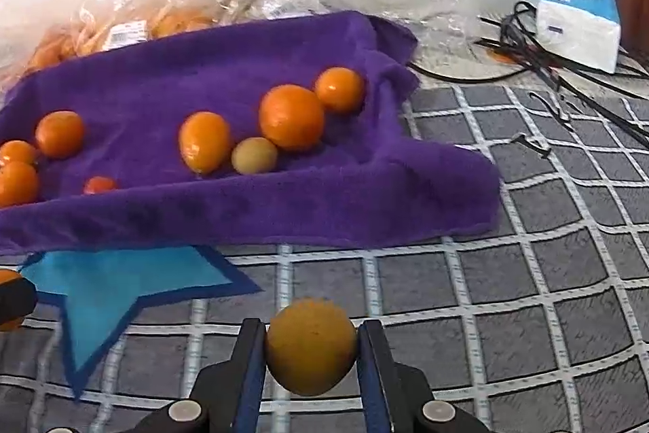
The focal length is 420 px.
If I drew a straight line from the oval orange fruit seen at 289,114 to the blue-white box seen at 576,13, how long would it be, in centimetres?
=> Approximately 30.4 centimetres
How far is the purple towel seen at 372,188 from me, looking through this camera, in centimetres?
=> Approximately 20.0 centimetres
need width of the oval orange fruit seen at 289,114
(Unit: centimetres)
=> Approximately 3.9 centimetres
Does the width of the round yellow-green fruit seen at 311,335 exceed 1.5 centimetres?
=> Yes
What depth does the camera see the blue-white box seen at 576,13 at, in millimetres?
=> Approximately 300 millimetres
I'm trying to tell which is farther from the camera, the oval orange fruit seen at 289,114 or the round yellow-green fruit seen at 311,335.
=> The oval orange fruit
